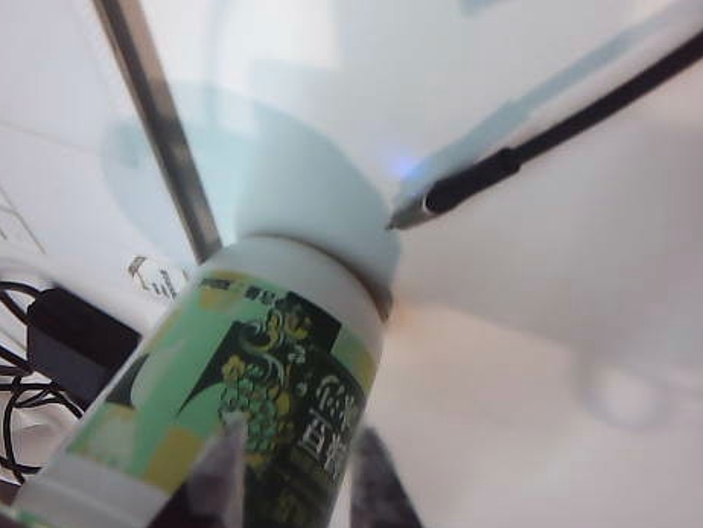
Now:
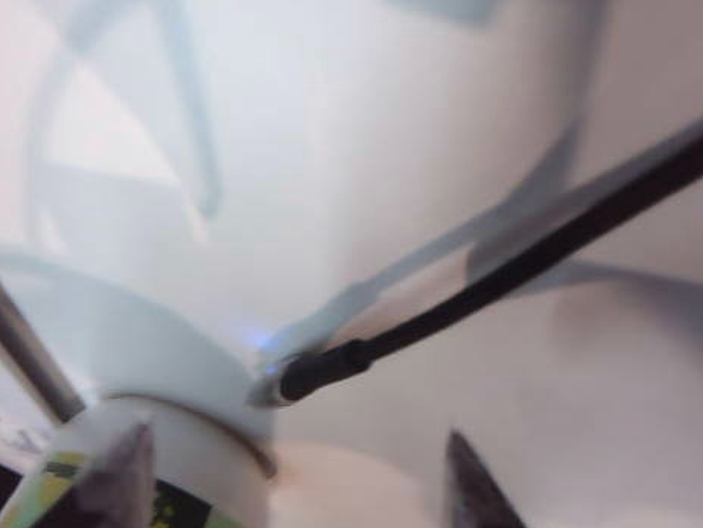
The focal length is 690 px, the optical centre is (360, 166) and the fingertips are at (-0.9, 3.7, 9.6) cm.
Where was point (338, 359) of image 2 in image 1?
[489, 166]
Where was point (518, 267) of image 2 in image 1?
[685, 51]
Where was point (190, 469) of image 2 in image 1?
[324, 293]
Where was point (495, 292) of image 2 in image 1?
[660, 77]
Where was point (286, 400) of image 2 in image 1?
[432, 213]
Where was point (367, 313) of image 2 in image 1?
[513, 135]
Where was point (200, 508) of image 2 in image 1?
[332, 325]
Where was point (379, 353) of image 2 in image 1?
[533, 153]
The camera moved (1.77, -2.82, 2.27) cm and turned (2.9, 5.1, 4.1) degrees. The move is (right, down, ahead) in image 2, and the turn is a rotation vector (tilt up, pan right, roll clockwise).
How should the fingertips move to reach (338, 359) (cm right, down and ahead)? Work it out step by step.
In image 1: (489, 166)
Lens distortion: small
With the camera's turn undone = (489, 166) rotated by (-2.9, -5.1, -4.1) degrees = (427, 194)
Disparity in y = 194 − 359 = -165 px
Pixels from centre = 194 − 166 = 28 px
Depth = (focal length × move down − pixels from centre × move ahead) ÷ disparity = (690 × (-2.82) − 28 × 2.27) ÷ (-165) = (-1945.8 − 63.56) ÷ (-165) = -2009.36 ÷ (-165) = 12.2 cm
Right of the camera = (x − centre x) × depth ÷ focal length = (338 − 360) × 12.2 ÷ 690 = -0.4 cm
Down from the camera = (y − centre y) × depth ÷ focal length = (359 − 166) × 12.2 ÷ 690 = 3.4 cm
From the fingertips = (right, down, depth) − fingertips = (-0.4, 3.4, 12.2) − (-0.9, 3.7, 9.6) = (0.5, -0.3, 2.6) cm
Would the fingertips close on that exact spot? no
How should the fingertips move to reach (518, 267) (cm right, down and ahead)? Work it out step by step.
In image 1: (685, 51)
Lens distortion: small
With the camera's turn undone = (685, 51) rotated by (-2.9, -5.1, -4.1) degrees = (603, 70)
Disparity in y = 70 − 267 = -197 px
Pixels from centre = 70 − 166 = -96 px
Depth = (focal length × move down − pixels from centre × move ahead) ÷ disparity = (690 × (-2.82) − (-96) × 2.27) ÷ (-197) = (-1945.8 − (-217.92)) ÷ (-197) = -1727.88 ÷ (-197) = 8.8 cm
Right of the camera = (x − centre x) × depth ÷ focal length = (518 − 360) × 8.8 ÷ 690 = 2.0 cm
Down from the camera = (y − centre y) × depth ÷ focal length = (267 − 166) × 8.8 ÷ 690 = 1.3 cm
From the fingertips = (right, down, depth) − fingertips = (2.0, 1.3, 8.8) − (-0.9, 3.7, 9.6) = (2.9, -2.4, -0.8) cm
Would the fingertips close on that exact spot? no
